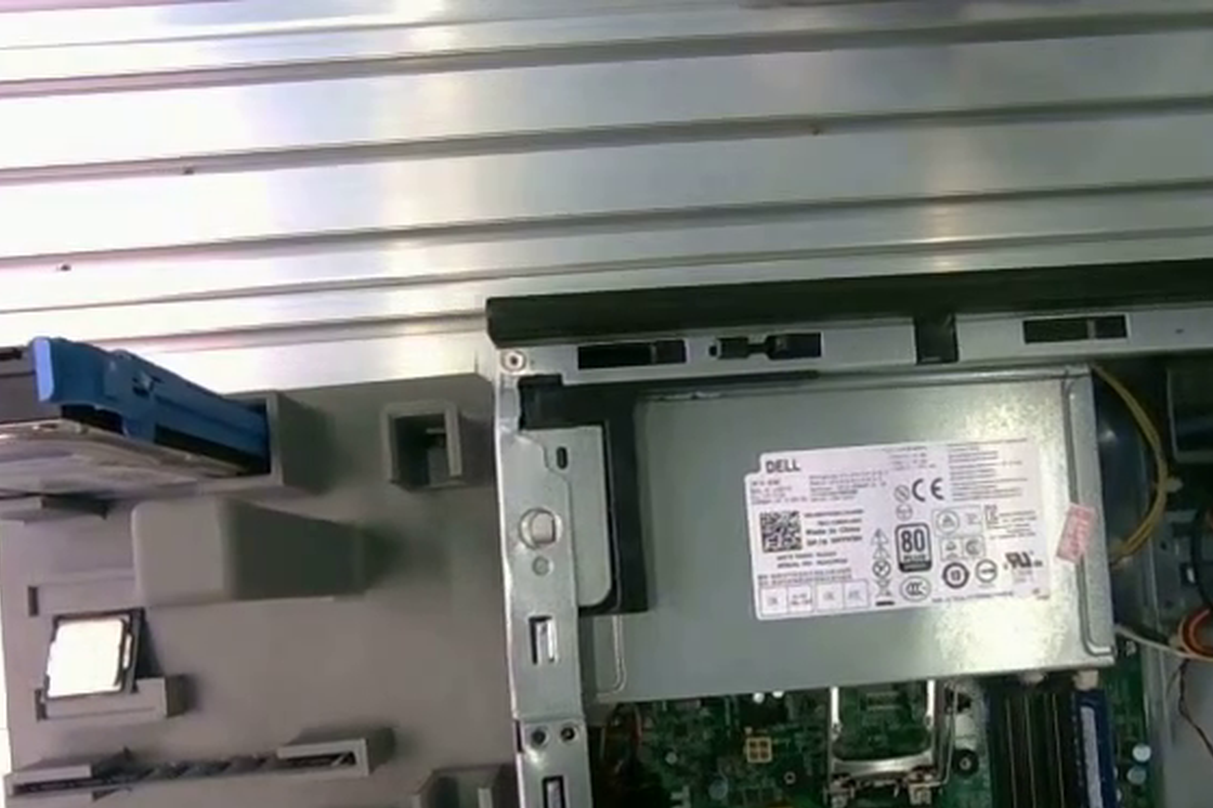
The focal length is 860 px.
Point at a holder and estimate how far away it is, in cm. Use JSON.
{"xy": [237, 540], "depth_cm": 23.3}
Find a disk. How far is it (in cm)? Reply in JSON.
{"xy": [107, 401], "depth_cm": 22.8}
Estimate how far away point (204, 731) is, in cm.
36.3
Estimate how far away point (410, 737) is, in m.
0.37
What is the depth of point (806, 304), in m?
0.21
